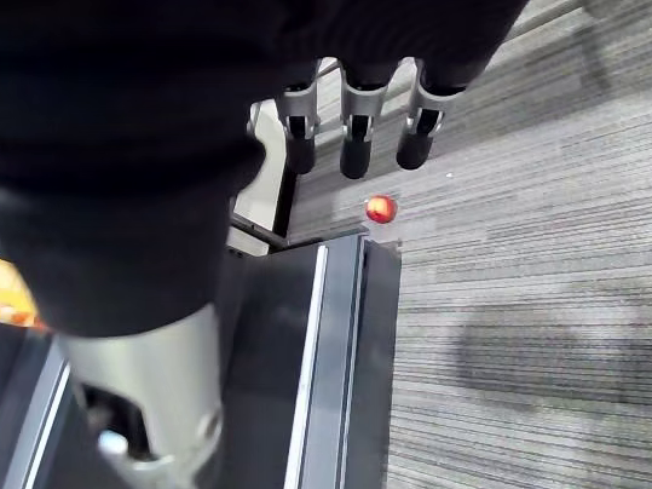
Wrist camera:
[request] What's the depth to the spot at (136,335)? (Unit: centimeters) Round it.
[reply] 7 cm
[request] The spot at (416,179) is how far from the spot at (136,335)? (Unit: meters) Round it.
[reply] 0.78 m
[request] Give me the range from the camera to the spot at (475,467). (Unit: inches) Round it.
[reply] 22 in
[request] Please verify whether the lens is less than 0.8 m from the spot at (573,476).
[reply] yes
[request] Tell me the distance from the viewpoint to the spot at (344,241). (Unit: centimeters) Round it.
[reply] 67 cm
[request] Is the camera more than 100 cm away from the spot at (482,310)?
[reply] no
